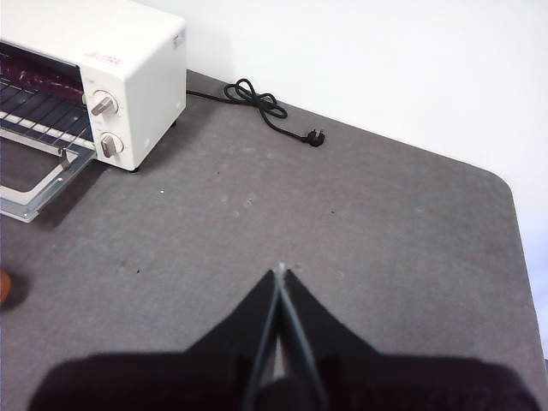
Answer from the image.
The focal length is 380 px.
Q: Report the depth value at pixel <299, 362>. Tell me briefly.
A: The depth at pixel <299, 362> is 0.09 m.
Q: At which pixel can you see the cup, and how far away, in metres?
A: No cup in view, so I can't say.
